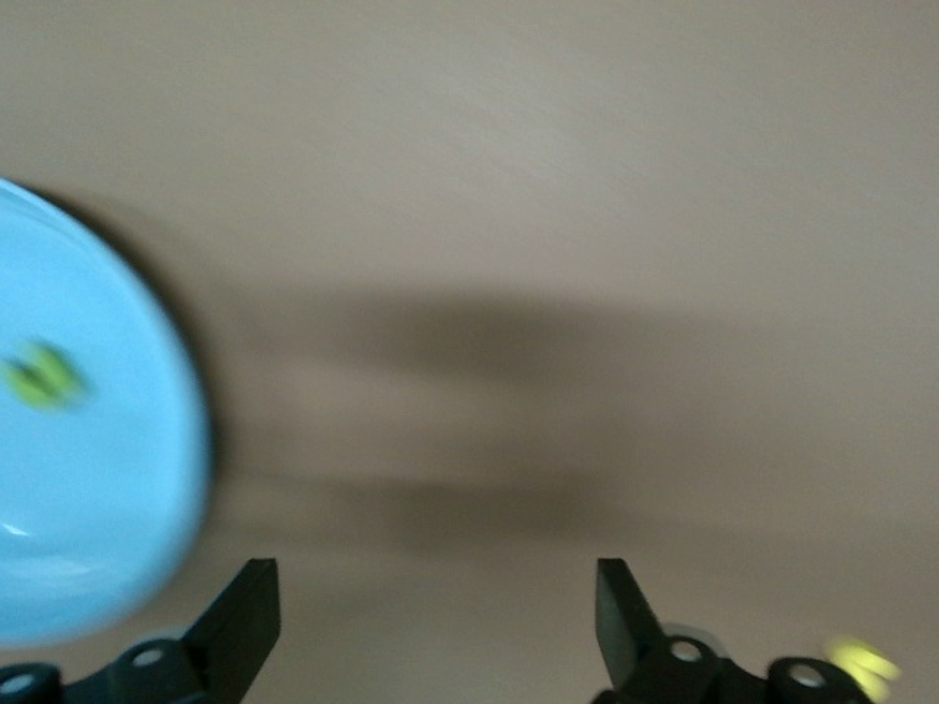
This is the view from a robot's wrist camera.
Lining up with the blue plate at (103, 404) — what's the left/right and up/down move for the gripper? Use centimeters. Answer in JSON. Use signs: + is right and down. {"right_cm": -14.3, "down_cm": -3.7}
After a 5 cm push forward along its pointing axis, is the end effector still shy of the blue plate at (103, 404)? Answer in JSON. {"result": true}
